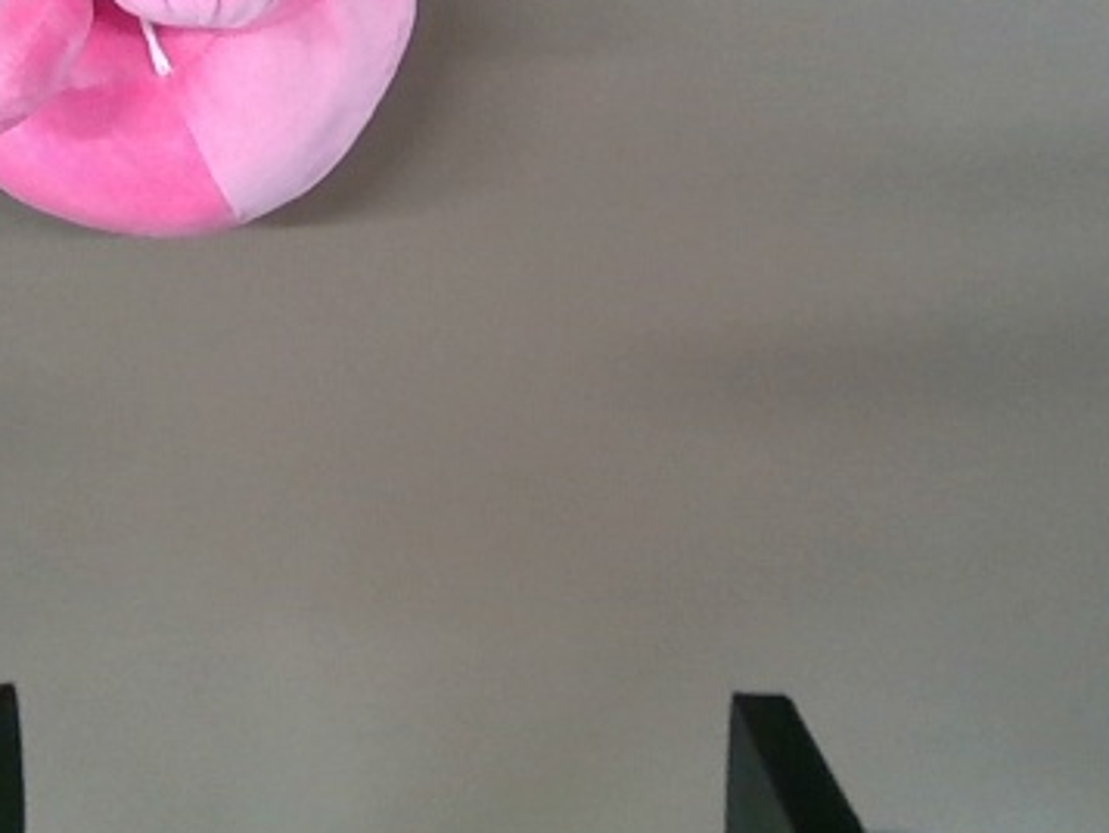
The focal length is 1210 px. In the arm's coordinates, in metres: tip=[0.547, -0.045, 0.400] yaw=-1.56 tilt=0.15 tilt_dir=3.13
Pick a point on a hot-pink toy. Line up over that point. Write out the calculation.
Hot-pink toy: at (172, 26)
Going straight down, the gripper lands at: (436, 181)
Offset right in the picture ≈ -0.078 m
Offset up in the picture ≈ 0.080 m
Picture right, in the arm's axes = (cos(yaw), sin(yaw)) = (cos(-1.56), sin(-1.56)) = (0.011, -1.000)
Picture up, in the arm's axes = (-sin(yaw), cos(yaw)) = (1.000, 0.011)
Move = offset right * picture right + offset up * picture up = -0.078 * (0.011, -1.000) + 0.080 * (1.000, 0.011) = (0.079, 0.079) m
Goal = tip + move = (0.547, -0.045) + (0.079, 0.079) = (0.626, 0.034) m
Distance to move = sqrt(0.079^2 + 0.079^2) = 0.112 m
Already lined up (within 0.02 m)? 0.112 >= 0.02, so no
